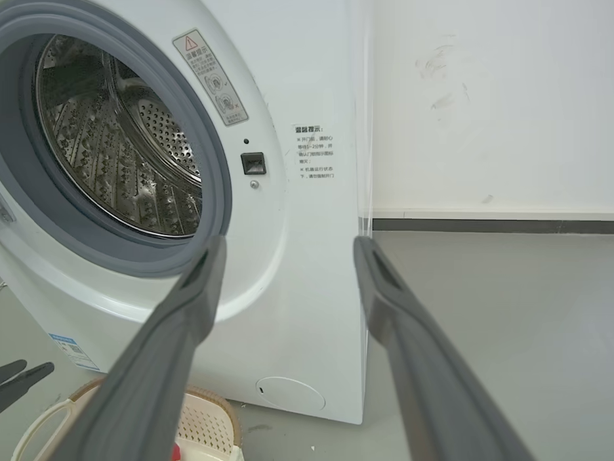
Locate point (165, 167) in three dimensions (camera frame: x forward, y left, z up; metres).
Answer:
(0.781, 0.355, 0.160)

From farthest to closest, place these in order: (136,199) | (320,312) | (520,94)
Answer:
(520,94) → (136,199) → (320,312)

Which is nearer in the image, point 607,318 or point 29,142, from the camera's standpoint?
point 29,142

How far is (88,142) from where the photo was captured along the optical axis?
24.81 inches

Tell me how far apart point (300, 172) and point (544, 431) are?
1.934 feet

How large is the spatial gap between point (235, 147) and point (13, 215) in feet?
1.288

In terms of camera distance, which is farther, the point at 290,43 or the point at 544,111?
the point at 544,111

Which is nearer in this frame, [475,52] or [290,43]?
[290,43]

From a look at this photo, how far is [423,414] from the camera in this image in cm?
6.3

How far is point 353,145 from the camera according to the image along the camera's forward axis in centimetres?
26.5

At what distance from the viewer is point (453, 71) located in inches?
29.35

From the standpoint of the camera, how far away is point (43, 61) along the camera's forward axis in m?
0.390

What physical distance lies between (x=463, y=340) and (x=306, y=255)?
1.652 ft

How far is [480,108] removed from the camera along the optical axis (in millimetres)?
777

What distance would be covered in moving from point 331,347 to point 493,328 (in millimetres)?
452

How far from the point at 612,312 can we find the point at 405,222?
497mm

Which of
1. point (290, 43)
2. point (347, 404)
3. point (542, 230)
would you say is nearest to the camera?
point (290, 43)

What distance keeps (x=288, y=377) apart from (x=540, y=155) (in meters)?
0.786

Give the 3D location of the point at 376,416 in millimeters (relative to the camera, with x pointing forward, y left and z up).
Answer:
(570, -119, -323)

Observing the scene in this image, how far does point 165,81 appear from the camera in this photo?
278 millimetres

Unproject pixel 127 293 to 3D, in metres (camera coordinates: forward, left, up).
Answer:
(0.486, 0.282, -0.099)

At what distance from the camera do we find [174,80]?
0.278 metres

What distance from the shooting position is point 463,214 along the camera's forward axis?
922mm
